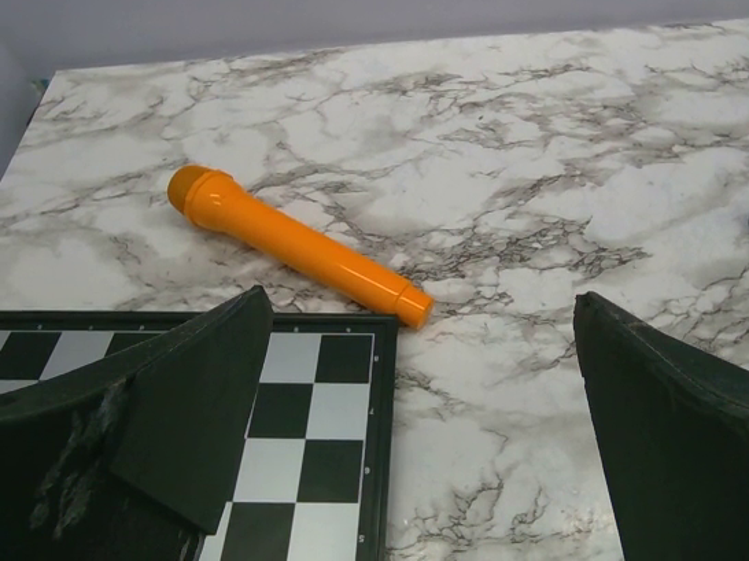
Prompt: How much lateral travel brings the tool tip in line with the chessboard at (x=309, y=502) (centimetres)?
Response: 7 cm left.

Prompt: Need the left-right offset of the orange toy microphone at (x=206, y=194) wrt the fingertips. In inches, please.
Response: 7 in left.

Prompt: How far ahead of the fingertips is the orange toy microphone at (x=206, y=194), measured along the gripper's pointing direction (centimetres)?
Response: 21 cm.

